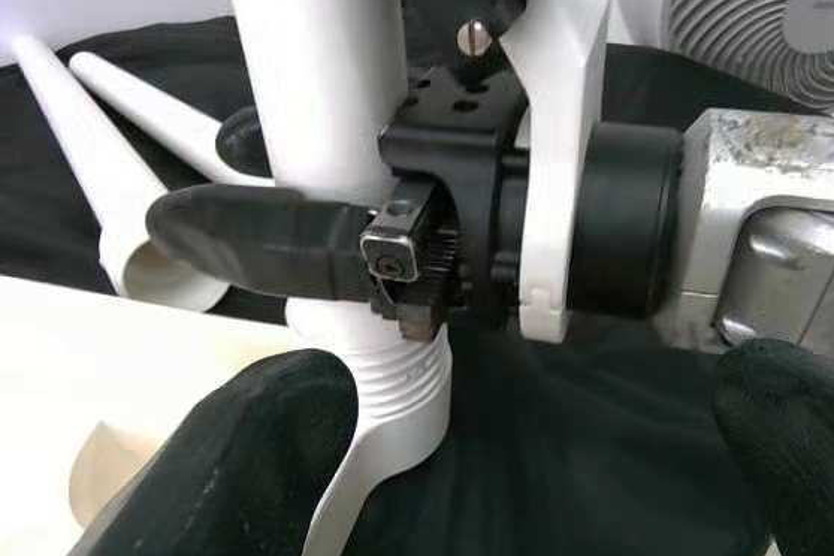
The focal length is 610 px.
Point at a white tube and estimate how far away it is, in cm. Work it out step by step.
Location: (184, 129)
Edges: (158, 139), (185, 103)
Span in pixels = sqrt((185 - 158)^2 + (139 - 103)^2) = 45 px
Real span: about 3.1 cm
Depth = focal length * real span / span in pixels = 610 * 3.1 / 45 = 42.0 cm
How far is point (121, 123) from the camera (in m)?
0.45
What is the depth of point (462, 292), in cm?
14.7
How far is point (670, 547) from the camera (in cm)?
22.2
